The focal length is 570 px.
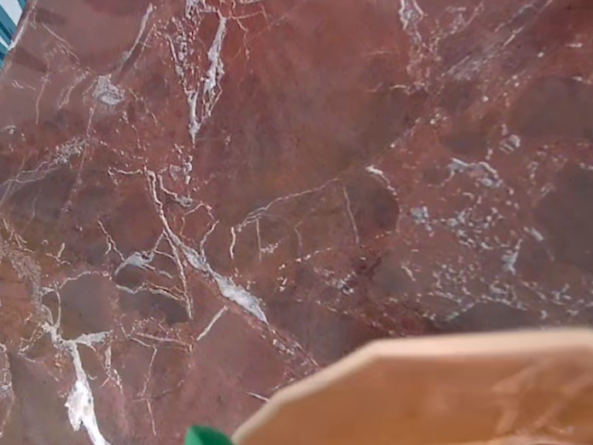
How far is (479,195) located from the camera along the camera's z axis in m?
0.232

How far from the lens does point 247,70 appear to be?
30.5 centimetres

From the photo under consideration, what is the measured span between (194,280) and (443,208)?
0.398 ft

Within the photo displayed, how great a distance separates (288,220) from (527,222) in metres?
0.097

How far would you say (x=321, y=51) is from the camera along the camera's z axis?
0.285 m

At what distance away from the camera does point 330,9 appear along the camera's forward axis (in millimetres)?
289

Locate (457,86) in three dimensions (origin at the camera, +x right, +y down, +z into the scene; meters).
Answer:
(0.062, -0.050, 0.248)

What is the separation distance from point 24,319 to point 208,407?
0.510 ft

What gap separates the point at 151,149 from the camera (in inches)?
12.76

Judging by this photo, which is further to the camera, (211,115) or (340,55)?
(211,115)

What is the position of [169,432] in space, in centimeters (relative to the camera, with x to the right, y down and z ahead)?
(-6.3, 9.5, 26.7)

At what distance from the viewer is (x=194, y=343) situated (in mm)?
274

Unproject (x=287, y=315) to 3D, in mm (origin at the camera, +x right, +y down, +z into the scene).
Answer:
(-6, 39, 255)

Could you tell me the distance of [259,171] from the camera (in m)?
0.283

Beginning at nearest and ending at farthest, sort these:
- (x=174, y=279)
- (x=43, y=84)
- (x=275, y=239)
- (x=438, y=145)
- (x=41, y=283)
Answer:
(x=438, y=145), (x=275, y=239), (x=174, y=279), (x=41, y=283), (x=43, y=84)

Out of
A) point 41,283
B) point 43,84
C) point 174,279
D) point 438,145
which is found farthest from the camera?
point 43,84

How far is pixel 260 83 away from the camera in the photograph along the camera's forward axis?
29.9 centimetres

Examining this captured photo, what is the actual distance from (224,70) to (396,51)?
9.4cm

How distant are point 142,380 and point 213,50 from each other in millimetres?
171

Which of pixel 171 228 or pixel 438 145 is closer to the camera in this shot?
pixel 438 145

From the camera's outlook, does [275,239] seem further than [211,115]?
No

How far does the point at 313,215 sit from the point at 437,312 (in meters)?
0.068

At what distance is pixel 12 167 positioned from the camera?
0.389 meters
